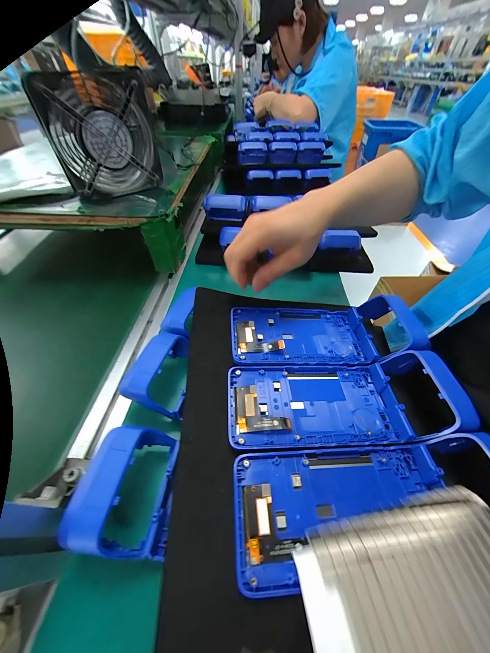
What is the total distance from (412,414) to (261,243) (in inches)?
9.82

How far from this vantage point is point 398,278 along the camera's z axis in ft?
3.46

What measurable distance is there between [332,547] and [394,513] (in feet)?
0.14

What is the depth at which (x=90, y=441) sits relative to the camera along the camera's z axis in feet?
0.80

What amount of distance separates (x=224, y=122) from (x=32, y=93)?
89.3 cm

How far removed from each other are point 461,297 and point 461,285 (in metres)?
0.01

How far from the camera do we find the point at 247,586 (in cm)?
14.8

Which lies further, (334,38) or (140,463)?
(334,38)

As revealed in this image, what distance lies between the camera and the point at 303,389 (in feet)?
0.81

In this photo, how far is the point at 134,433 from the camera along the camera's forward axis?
19.3 centimetres

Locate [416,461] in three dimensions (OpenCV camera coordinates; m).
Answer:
(0.151, 0.119, 0.204)

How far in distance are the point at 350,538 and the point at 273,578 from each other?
74 mm

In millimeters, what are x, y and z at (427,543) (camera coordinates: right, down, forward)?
(93, 111, 118)

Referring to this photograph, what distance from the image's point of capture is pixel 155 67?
3.663 feet

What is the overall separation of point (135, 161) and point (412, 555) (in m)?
0.56

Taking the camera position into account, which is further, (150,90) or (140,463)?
(150,90)

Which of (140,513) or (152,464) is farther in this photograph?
(152,464)

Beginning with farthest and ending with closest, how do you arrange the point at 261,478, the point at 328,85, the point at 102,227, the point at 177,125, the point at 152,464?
the point at 177,125 > the point at 328,85 > the point at 102,227 > the point at 152,464 > the point at 261,478

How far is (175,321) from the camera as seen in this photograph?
0.29 metres

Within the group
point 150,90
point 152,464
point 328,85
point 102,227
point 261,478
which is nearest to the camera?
point 261,478

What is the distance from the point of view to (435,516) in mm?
127

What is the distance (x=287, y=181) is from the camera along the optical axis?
2.278 feet

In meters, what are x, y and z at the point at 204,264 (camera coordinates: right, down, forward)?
(-0.079, -0.123, 0.457)
